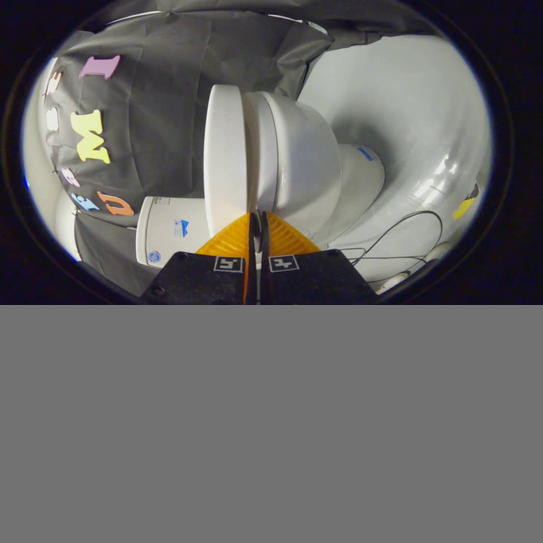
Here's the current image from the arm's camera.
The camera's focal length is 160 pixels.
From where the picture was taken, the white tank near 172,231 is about 382 mm away.
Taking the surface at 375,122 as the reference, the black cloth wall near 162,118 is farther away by 324 mm.
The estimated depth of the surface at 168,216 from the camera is 433 mm.
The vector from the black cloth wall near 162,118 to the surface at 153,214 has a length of 620 mm.
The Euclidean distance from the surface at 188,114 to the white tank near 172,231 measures 720 mm.
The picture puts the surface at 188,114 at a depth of 802 mm.
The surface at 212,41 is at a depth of 575 mm.
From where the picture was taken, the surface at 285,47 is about 688 mm away.
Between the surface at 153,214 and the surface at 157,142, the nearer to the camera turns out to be the surface at 153,214.
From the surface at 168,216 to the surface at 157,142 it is 578 mm.
